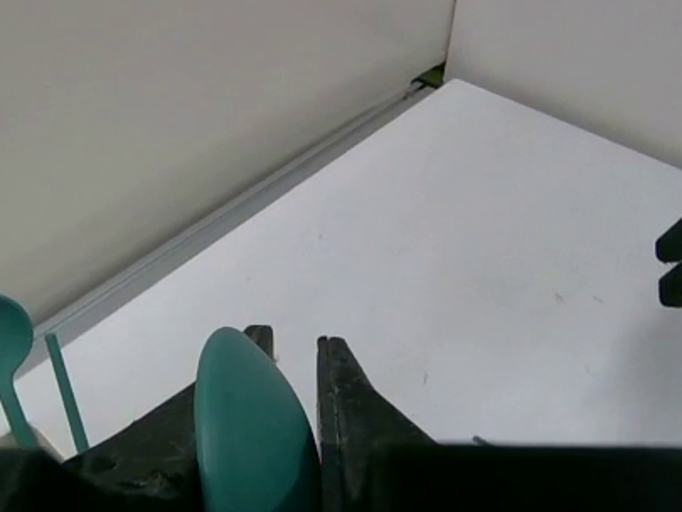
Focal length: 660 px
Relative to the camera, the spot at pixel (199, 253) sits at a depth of 65.4 centimetres.
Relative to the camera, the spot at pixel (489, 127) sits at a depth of 83.9 centimetres.
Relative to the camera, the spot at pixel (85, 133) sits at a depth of 53.8 centimetres.
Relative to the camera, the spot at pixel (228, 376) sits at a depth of 9.5 centimetres.
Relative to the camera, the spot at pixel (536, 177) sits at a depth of 76.7 centimetres.
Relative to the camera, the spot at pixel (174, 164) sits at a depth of 63.9 centimetres.
